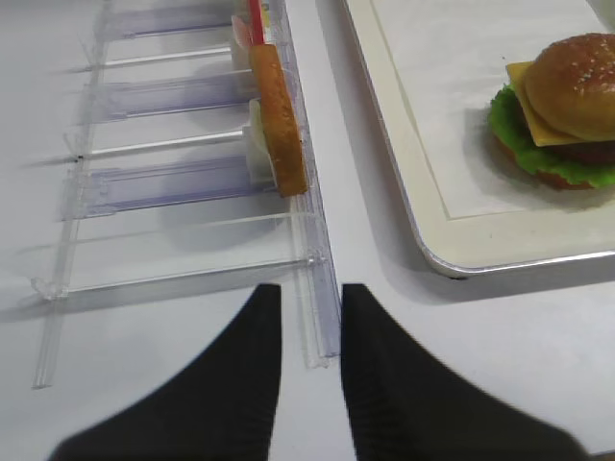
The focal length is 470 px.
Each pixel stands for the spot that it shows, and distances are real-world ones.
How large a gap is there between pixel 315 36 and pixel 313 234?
233 millimetres

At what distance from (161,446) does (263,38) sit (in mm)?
360

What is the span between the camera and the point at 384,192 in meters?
0.377

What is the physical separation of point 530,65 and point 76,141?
38.4 centimetres

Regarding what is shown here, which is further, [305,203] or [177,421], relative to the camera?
[305,203]

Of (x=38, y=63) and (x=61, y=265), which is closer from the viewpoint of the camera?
(x=61, y=265)

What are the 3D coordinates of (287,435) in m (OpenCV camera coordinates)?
(-0.012, 0.135, 0.283)

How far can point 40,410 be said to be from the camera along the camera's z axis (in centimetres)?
29.8

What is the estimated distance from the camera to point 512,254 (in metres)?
0.333

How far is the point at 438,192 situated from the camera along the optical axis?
364mm

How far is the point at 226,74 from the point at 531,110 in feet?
0.899

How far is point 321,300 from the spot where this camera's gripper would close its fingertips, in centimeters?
21.1

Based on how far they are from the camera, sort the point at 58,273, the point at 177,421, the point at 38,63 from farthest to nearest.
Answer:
the point at 38,63, the point at 58,273, the point at 177,421

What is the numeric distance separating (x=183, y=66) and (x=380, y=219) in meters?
0.254

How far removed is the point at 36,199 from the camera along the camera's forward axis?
1.280 ft

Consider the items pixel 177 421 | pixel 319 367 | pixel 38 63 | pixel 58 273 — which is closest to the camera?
pixel 177 421

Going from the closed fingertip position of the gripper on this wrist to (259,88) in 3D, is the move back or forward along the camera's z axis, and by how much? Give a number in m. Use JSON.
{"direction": "forward", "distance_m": 0.178}

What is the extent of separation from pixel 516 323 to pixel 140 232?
278mm

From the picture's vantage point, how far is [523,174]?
0.375 meters

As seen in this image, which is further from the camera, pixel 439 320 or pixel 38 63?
pixel 38 63

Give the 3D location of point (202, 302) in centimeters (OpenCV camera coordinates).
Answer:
(-7.5, 6.6, 33.1)

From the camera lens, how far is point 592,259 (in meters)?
0.329

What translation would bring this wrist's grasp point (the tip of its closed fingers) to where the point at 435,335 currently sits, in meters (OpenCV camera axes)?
(0.083, 0.056, 0.191)

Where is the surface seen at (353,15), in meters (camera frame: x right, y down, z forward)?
(0.044, -0.193, 0.473)

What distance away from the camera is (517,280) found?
1.093 feet

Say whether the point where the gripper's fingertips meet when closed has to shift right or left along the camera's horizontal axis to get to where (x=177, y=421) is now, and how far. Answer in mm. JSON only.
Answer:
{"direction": "left", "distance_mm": 18}

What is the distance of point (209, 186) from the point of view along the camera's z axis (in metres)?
0.386
